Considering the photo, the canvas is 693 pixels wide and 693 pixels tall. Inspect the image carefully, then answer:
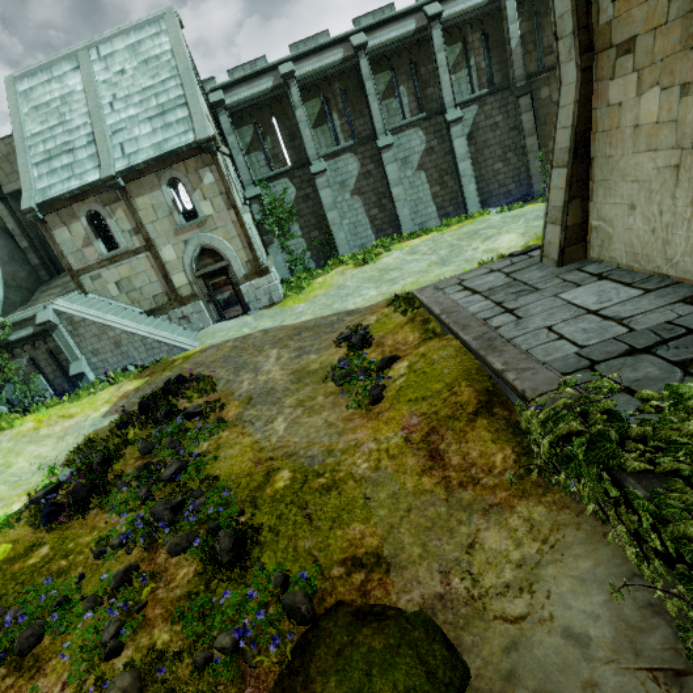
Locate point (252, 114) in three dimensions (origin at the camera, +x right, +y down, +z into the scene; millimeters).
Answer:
(-4885, -11772, 22142)

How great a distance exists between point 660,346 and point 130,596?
831cm

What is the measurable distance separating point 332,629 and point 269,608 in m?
1.04

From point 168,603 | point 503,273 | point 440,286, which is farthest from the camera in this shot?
point 440,286

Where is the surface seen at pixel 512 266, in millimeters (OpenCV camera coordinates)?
(4080, -1927, 10704)

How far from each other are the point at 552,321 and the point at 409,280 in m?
9.84

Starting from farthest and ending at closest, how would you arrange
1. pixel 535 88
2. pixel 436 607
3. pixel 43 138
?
1. pixel 535 88
2. pixel 43 138
3. pixel 436 607

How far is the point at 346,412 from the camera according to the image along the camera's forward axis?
359 inches

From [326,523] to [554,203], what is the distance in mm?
8197

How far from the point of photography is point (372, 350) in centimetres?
1142

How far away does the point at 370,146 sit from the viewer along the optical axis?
23156 millimetres

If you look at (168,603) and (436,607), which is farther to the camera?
(168,603)

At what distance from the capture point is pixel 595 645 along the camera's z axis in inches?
141

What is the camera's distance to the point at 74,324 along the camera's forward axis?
17409 mm

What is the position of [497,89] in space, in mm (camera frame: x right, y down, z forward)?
(7676, -13090, 22901)

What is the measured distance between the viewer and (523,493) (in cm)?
534

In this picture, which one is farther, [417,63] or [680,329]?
[417,63]

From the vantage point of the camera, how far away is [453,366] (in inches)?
325

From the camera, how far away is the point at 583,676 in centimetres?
345

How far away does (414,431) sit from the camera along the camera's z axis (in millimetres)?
7466

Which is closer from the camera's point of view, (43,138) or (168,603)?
(168,603)

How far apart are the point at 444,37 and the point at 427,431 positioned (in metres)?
22.4

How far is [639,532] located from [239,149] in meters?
23.3
